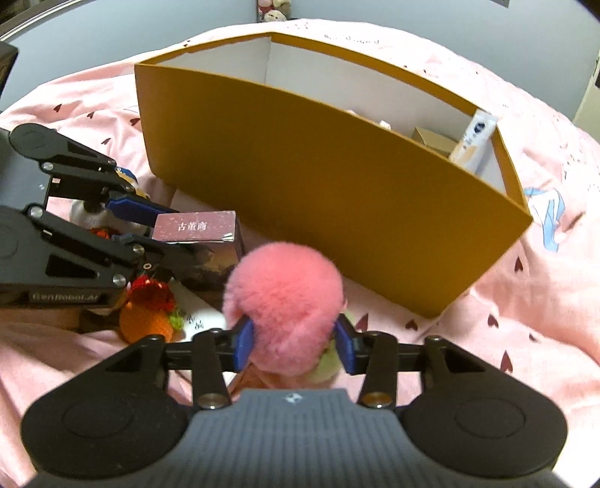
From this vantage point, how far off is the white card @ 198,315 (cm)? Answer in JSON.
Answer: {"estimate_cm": 19.8}
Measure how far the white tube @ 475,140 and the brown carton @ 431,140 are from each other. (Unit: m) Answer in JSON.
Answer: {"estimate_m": 0.060}
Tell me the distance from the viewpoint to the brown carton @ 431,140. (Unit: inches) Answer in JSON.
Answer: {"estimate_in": 10.1}
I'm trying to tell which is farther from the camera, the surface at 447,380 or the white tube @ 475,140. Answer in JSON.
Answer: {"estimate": "white tube @ 475,140"}
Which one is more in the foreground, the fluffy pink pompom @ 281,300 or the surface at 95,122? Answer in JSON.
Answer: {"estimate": "fluffy pink pompom @ 281,300"}
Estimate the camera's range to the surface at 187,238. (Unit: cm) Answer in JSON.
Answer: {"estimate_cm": 16.4}
